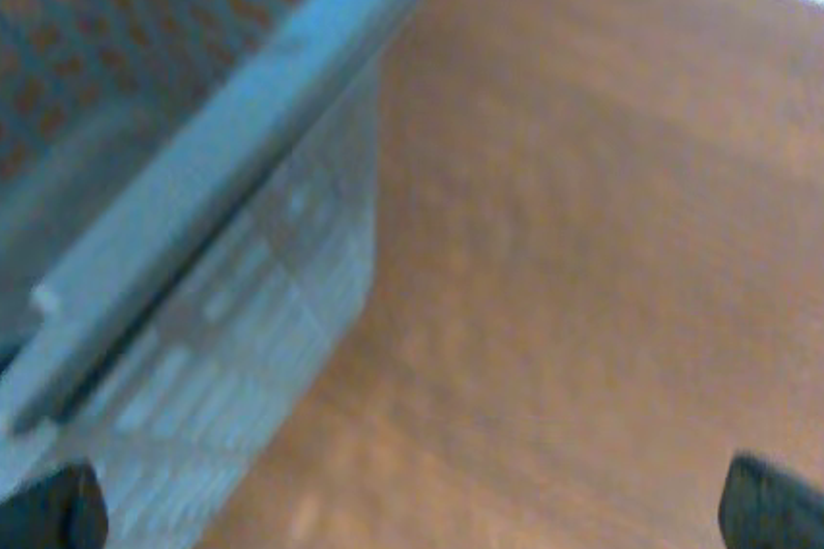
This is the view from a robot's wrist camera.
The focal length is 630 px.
Which side of the fingers is the grey basket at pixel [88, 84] on, and how far over? -> Left: 8.5 inches.
What's the approach distance from the fingertips to the grey basket? -> 13.6 inches.
